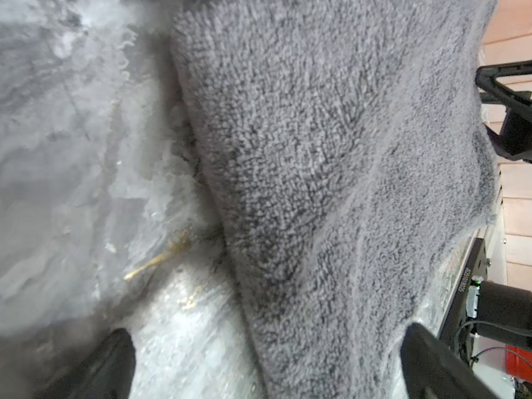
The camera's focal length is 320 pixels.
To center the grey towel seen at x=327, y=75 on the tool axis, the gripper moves 2.3 centimetres right and 6.3 centimetres up.
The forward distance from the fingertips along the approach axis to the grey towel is 5.2 centimetres.
